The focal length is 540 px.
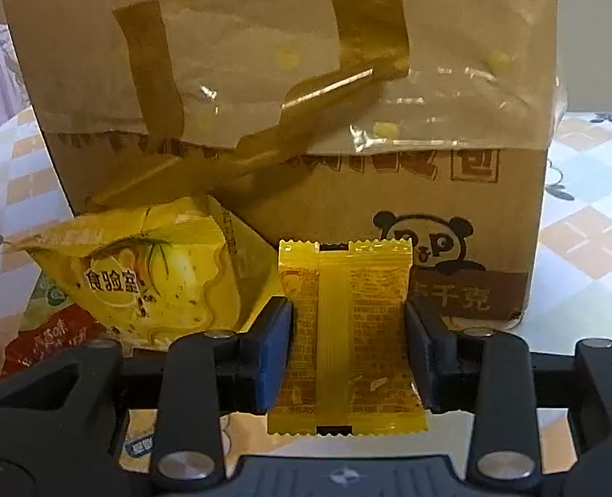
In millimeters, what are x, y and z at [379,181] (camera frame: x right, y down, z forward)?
(33, -30, 242)

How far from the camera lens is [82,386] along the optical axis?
78mm

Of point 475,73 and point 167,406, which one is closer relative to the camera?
point 167,406

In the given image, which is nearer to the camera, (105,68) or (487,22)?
(487,22)

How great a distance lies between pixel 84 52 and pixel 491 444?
0.884ft

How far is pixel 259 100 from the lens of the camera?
23.2 cm

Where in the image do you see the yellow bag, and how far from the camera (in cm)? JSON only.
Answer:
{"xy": [153, 278], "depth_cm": 21.9}

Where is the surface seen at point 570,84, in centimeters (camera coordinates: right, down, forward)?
(73.6, -44.4, 134.7)

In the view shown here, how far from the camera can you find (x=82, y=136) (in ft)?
0.981

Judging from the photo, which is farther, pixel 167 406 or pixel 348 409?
pixel 348 409

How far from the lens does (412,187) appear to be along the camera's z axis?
0.783 ft

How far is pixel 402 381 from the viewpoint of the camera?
0.417 feet

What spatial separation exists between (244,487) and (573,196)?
348mm

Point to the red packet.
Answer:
[50, 344]

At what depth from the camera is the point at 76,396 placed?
0.075 m

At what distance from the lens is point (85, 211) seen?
34.5 centimetres

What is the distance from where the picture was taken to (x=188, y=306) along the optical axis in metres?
0.220

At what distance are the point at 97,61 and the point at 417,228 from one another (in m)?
0.183

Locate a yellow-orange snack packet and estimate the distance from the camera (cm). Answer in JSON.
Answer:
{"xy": [346, 337], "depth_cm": 13.2}

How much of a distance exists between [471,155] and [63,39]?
0.713ft

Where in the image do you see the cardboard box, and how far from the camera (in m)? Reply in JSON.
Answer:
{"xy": [291, 60], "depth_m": 0.217}
